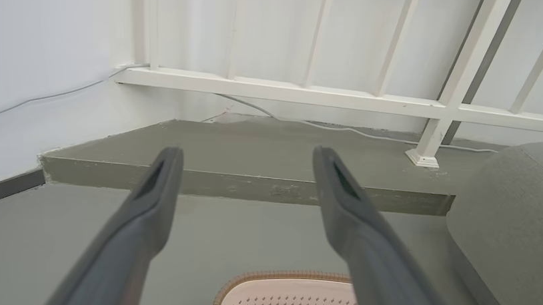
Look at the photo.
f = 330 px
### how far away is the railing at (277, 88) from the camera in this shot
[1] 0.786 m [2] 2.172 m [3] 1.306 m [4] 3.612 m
[1] 0.786 m

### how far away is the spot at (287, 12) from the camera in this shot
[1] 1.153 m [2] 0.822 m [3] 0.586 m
[2] 0.822 m

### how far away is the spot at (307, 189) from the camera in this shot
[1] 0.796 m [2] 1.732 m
[1] 0.796 m

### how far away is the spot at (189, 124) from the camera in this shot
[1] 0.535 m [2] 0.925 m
[2] 0.925 m

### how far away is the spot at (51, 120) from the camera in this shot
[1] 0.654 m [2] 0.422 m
[1] 0.654 m

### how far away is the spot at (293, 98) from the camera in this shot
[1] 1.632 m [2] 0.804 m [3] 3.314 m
[2] 0.804 m

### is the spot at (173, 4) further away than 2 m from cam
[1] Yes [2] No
[2] No

